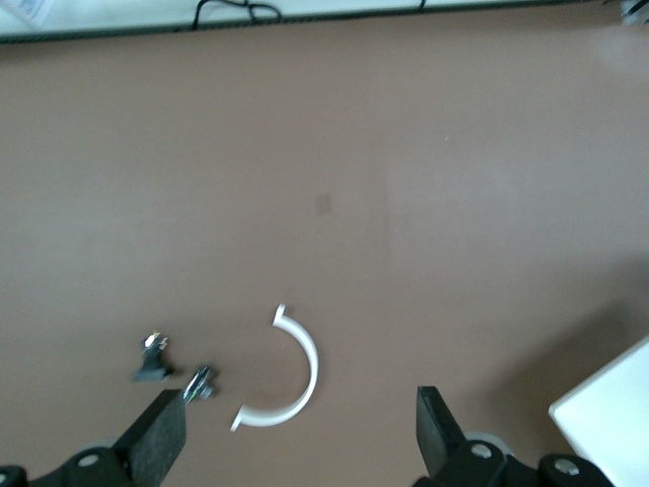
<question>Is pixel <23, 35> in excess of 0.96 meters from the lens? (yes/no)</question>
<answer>No</answer>
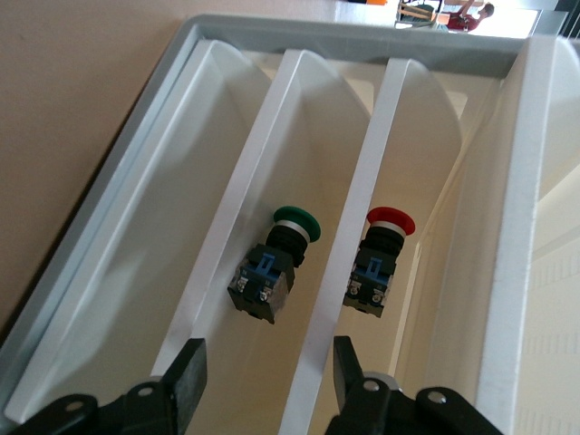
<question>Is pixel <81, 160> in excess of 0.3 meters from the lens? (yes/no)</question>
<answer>No</answer>
